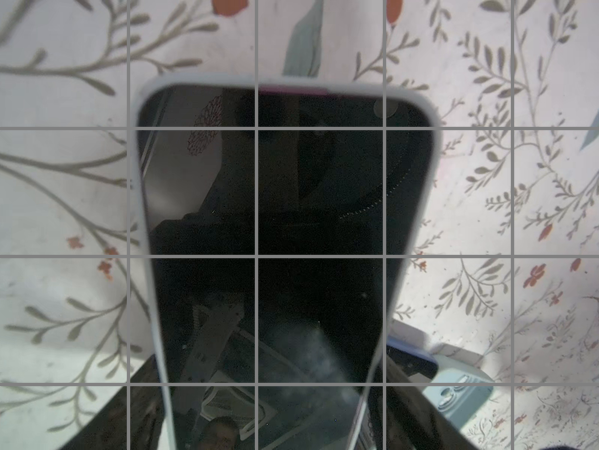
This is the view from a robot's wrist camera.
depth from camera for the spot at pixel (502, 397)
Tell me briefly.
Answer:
Maybe 243 millimetres.
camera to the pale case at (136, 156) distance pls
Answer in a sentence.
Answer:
The camera is 62 millimetres from the pale case at (136, 156).
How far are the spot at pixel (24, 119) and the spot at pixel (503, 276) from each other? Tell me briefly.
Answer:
Roughly 225 millimetres.
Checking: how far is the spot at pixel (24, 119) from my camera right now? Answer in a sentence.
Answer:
It's 53 millimetres away.
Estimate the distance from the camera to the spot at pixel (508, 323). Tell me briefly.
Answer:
193 millimetres from the camera.
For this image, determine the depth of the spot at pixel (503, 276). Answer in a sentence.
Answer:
The camera is 167 millimetres from the spot at pixel (503, 276).
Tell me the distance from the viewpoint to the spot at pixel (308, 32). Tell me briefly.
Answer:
Approximately 73 millimetres.
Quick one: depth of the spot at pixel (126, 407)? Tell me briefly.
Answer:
Maybe 63 millimetres.
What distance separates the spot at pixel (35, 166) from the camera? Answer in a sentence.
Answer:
I'd say 57 millimetres.
